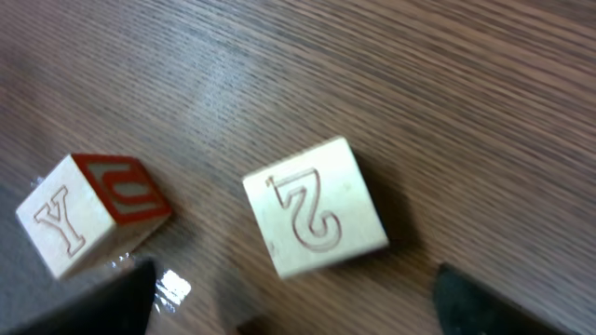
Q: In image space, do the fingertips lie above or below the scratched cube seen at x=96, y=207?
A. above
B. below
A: B
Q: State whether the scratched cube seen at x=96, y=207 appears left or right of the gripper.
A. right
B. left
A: B
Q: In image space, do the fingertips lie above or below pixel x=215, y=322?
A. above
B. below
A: A
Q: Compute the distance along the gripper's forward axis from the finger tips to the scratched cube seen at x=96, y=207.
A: 0.3 in
